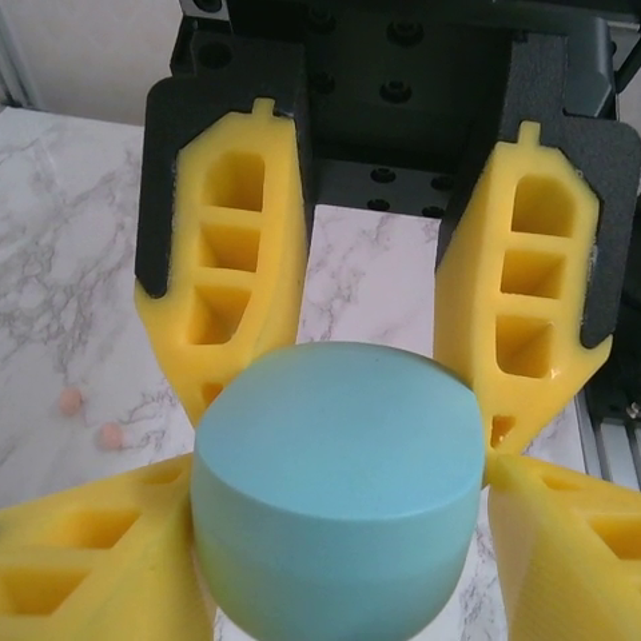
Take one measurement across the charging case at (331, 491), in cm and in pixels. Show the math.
Real span ~ 3.6 cm
Endpoints: (191, 491), (480, 491)
Apparent span = 480 - 191 = 289 px
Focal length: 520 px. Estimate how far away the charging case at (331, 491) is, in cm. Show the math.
Depth = focal length * real span / apparent span = 520 * 3.6 / 289 = 6.5 cm
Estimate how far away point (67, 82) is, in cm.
71.5
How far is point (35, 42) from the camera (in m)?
0.679
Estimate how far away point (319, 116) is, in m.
0.120
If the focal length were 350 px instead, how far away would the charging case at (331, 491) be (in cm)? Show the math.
Depth = focal length * real span / apparent span = 350 * 3.6 / 289 = 4.4 cm
